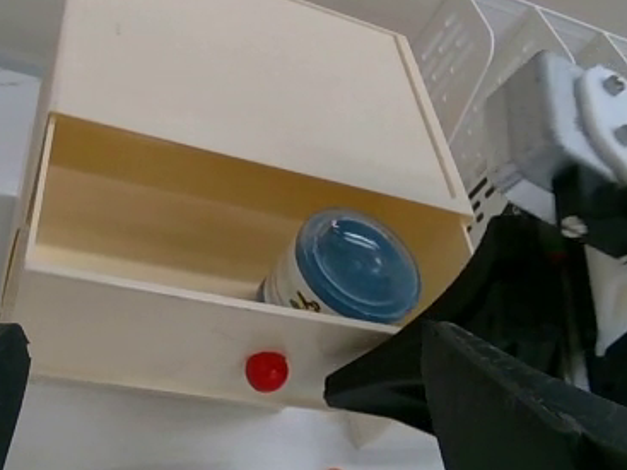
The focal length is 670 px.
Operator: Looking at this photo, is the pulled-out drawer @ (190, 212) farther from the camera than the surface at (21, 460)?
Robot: no
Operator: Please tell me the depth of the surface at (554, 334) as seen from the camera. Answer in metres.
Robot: It's 0.212 m away.
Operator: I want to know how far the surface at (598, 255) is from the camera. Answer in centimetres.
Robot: The depth is 20.3 cm.
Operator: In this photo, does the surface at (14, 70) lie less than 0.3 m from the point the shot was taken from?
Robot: no
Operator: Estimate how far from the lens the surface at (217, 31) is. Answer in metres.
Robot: Around 0.373 m.
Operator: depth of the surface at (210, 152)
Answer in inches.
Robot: Close to 12.1 in.
